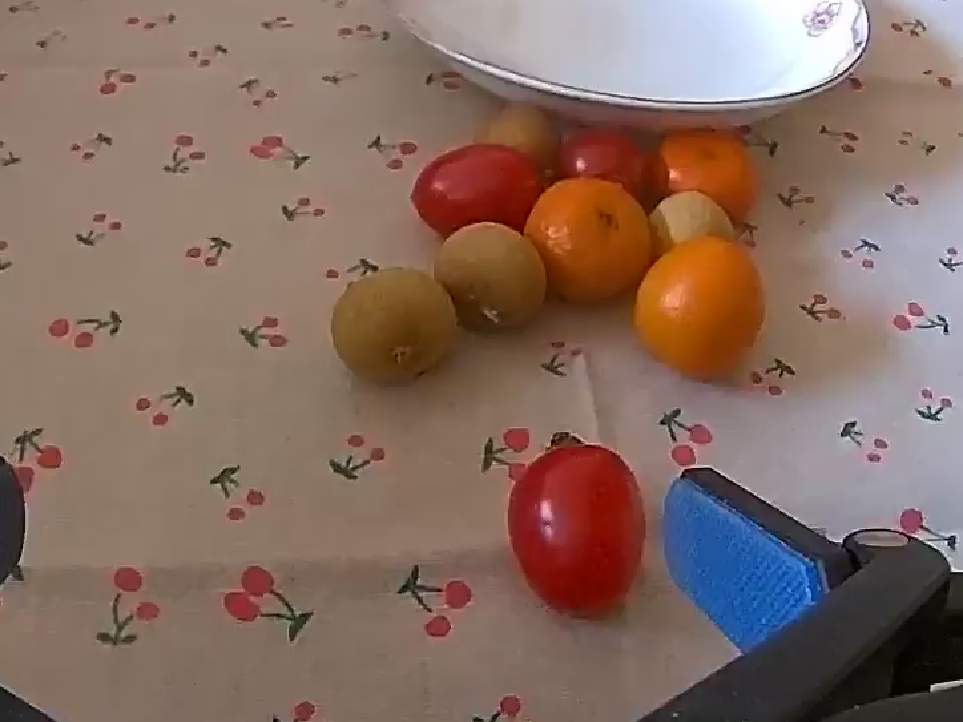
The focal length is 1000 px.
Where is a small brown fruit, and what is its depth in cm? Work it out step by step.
Location: (490, 267)
Opposite edges: (465, 228), (520, 325)
Span in pixels = sqrt((520 - 465)^2 + (325 - 228)^2) = 112 px
True span ≈ 2.8 cm
Depth = focal length * true span / span in pixels = 1000 * 2.8 / 112 = 25.0 cm
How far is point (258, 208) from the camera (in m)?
0.295
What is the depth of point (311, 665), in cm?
19.4
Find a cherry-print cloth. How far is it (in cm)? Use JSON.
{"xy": [69, 220], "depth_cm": 28.9}
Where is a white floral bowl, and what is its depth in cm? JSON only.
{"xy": [631, 4], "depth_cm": 37.5}
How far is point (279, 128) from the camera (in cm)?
32.3
